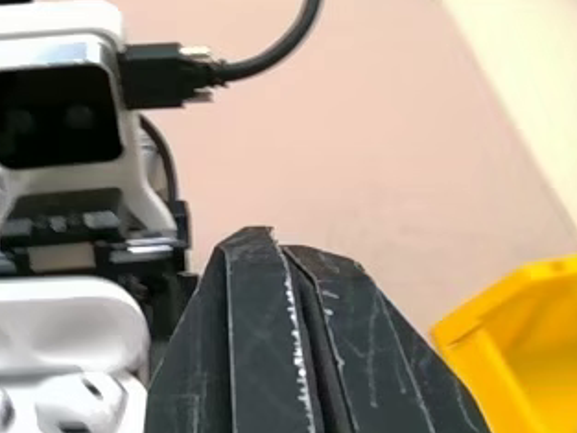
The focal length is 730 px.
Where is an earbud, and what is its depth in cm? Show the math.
Pixel: (78, 406)
Opposite edges: (35, 410), (122, 410)
Apparent size = 122 - 35 = 87 px
Real size: about 1.9 cm
Depth = focal length * real size / apparent size = 730 * 1.9 / 87 = 15.9 cm
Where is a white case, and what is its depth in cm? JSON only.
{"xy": [8, 332], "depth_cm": 17.1}
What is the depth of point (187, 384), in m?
0.066
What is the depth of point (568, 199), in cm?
50.9
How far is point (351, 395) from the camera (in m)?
0.063
